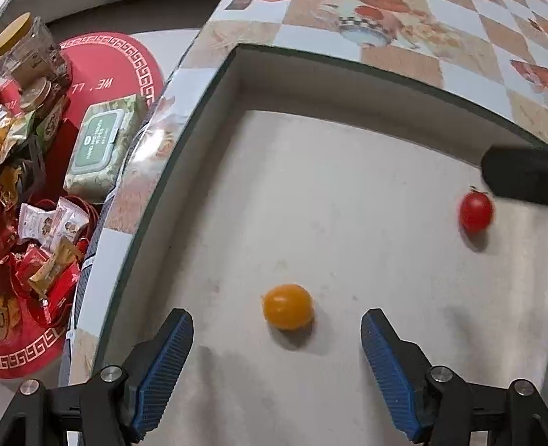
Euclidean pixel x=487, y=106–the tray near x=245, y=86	0.181 m
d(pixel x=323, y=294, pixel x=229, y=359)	0.054 m
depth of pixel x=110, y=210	0.166 m
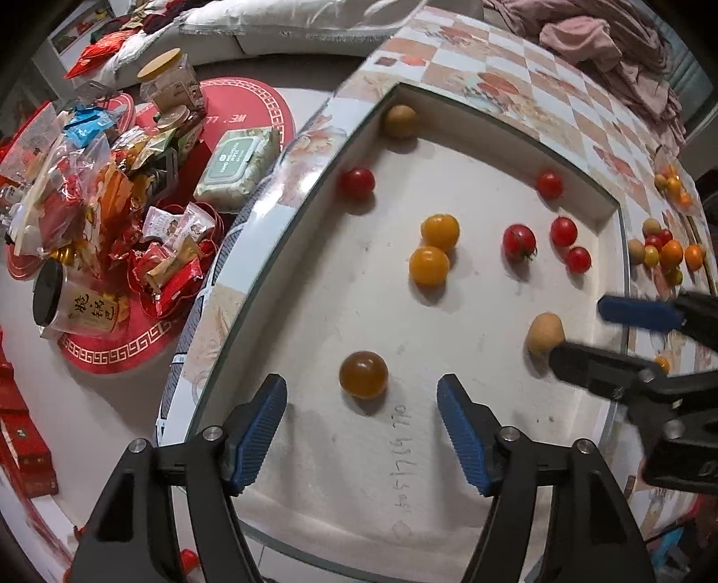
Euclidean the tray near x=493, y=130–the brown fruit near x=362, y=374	0.193 m
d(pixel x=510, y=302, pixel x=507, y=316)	0.010 m
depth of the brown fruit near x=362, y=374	0.119 m
